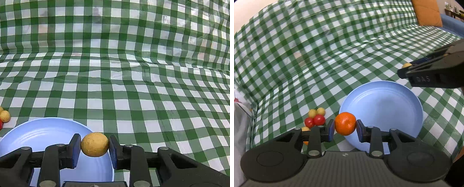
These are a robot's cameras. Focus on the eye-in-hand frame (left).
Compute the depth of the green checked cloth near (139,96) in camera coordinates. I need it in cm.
40.0 cm
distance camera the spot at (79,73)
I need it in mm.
446 mm
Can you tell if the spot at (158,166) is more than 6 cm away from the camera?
yes
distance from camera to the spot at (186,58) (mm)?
598 mm
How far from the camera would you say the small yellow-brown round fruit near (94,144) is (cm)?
12.9 cm
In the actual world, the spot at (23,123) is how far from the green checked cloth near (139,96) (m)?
0.274 m
